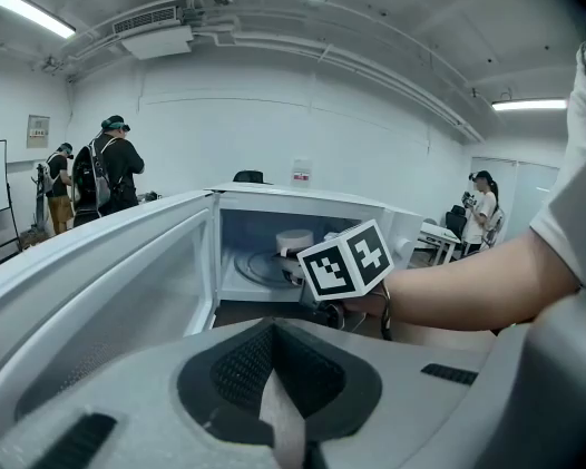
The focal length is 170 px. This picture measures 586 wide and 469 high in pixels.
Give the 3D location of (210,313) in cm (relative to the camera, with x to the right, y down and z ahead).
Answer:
(-15.0, 14.7, 27.0)

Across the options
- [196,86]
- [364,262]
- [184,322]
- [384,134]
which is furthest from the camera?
[384,134]

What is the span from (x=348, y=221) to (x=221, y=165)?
223.1cm

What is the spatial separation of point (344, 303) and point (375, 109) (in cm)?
314.3

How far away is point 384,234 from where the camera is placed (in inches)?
13.23

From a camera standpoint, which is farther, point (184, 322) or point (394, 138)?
point (394, 138)

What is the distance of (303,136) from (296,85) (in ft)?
2.517

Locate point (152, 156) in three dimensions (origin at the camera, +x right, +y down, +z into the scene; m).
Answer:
(-2.004, -1.156, 1.817)

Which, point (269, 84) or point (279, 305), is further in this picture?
point (269, 84)

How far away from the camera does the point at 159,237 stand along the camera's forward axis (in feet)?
0.377

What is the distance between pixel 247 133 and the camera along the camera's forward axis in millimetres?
2029

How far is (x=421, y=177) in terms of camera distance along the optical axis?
2776mm

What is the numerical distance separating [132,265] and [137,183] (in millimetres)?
2966

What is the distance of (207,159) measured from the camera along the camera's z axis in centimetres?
202.9

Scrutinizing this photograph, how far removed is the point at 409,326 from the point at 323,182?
2.342 meters

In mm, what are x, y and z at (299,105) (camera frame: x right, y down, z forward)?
(127, -1800, 2030)

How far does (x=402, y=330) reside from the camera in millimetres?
334

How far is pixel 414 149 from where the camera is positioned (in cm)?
257.5

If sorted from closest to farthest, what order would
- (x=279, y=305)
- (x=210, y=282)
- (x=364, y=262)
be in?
(x=364, y=262), (x=210, y=282), (x=279, y=305)

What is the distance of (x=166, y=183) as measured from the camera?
6.538ft

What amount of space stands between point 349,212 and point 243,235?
349mm

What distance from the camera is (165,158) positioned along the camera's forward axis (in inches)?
74.02

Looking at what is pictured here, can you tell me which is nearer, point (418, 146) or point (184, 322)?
point (184, 322)
